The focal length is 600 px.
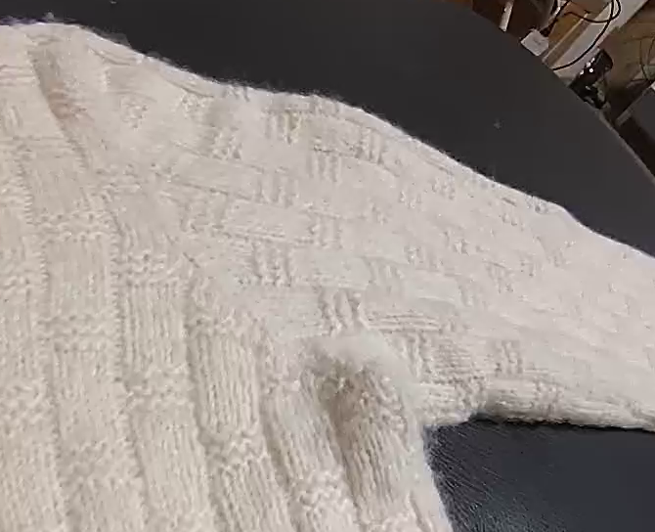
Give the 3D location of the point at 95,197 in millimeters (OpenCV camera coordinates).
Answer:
(-71, -24, 179)

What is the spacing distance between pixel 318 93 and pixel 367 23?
4.71 inches

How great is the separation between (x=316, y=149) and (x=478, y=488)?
140mm

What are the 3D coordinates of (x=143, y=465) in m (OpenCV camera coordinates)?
(-0.044, 0.046, 0.134)

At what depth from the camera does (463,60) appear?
41.1 cm

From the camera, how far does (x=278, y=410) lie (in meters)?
0.157

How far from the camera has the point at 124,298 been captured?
16.0 centimetres

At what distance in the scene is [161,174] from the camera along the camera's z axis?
196 millimetres

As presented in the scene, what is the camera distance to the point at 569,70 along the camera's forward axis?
205.5 cm

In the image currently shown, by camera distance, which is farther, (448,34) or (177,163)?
(448,34)

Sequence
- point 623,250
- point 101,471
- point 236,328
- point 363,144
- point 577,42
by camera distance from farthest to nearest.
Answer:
point 577,42 > point 623,250 > point 363,144 > point 236,328 > point 101,471

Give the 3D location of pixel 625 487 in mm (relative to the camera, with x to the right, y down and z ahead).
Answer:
(124, 82, 212)

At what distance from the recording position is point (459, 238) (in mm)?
242

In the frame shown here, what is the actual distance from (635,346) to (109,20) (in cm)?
29.5

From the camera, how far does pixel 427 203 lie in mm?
245

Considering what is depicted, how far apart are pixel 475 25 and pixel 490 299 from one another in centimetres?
35.1

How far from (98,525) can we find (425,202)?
0.177 meters

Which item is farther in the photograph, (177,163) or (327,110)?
(327,110)

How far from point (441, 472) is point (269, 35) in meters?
0.244

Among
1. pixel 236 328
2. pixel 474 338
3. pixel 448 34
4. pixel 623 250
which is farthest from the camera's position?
pixel 448 34

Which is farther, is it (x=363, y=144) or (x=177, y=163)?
(x=363, y=144)

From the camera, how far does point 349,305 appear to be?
190 millimetres

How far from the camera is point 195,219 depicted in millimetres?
190
